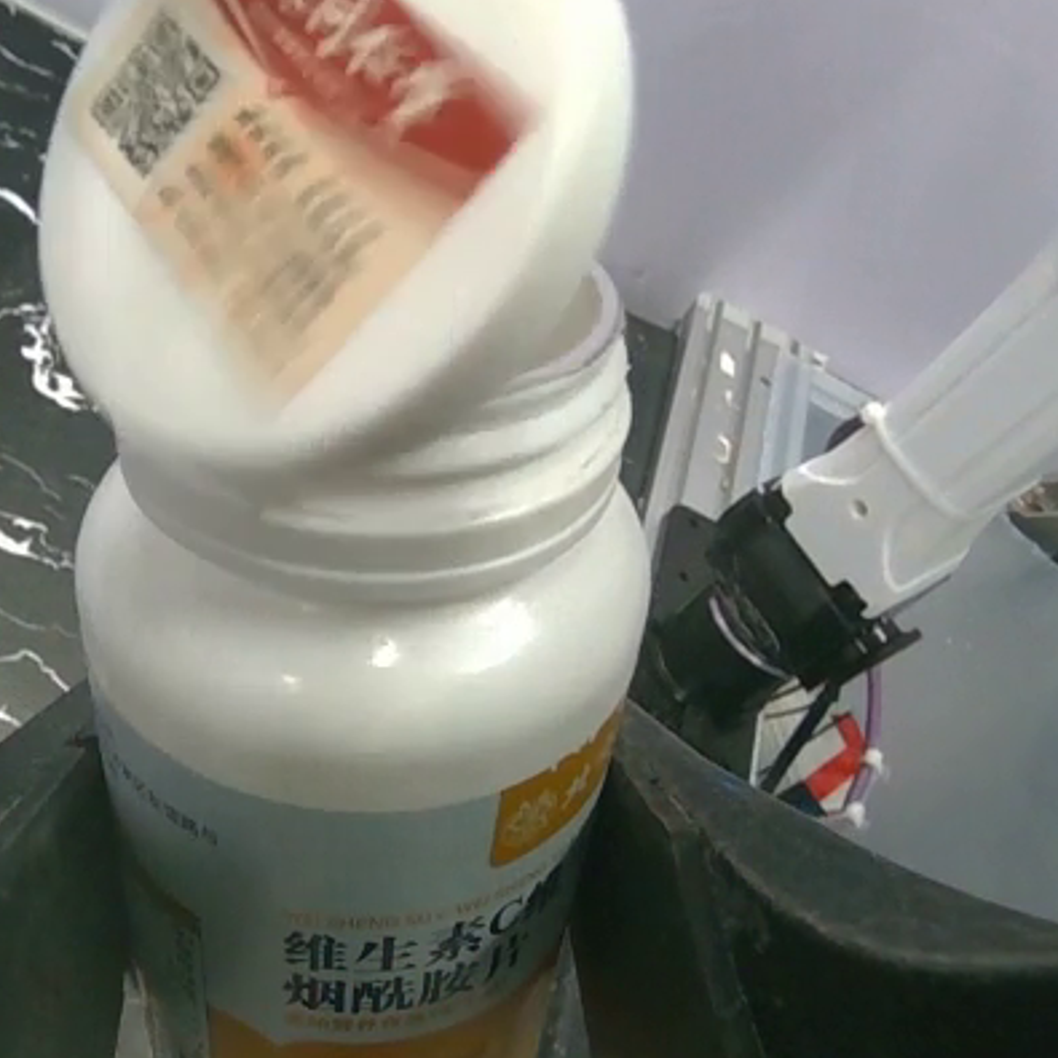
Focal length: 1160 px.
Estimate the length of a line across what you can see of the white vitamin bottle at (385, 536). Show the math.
True size ≈ 4.6 cm
Edges: (78, 545), (641, 529)
Size in pixels = √((641 − 78)² + (545 − 529)²) = 563 px
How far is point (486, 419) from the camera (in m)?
0.074
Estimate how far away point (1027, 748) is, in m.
0.651
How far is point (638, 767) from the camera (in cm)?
10.6
